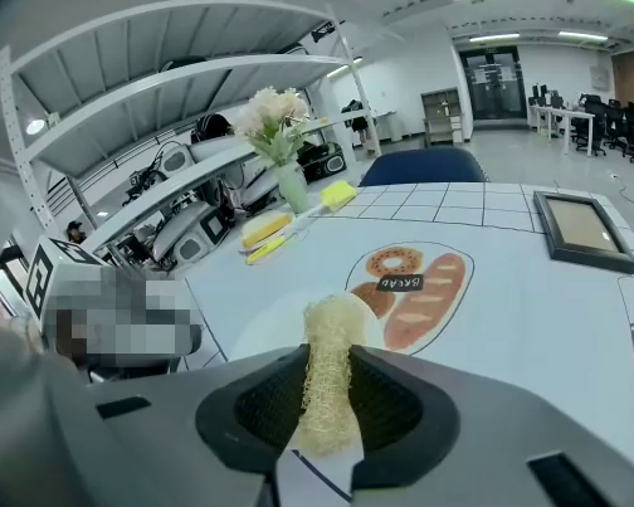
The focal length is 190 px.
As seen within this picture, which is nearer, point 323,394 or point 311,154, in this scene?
point 323,394

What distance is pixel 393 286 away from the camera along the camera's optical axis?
187 mm

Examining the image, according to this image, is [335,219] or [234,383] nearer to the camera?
[234,383]

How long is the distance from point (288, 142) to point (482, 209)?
38.9 centimetres

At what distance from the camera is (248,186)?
44.77 inches

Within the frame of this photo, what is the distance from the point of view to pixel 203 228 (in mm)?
852

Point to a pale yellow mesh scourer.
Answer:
[331,331]

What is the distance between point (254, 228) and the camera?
0.41 meters

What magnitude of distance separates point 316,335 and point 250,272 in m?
0.26

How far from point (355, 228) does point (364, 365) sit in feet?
0.85

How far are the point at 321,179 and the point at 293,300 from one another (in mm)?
1361

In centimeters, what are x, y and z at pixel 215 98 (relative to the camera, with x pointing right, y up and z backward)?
(-64.1, 95.5, -92.0)

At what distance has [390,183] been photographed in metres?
0.44

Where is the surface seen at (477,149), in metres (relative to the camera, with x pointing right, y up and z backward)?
(2.973, 1.982, -2.607)

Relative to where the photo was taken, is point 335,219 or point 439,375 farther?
point 335,219

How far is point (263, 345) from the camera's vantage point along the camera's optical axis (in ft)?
0.60

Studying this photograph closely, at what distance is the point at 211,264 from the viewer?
1.457ft

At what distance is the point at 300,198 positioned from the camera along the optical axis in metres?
0.47
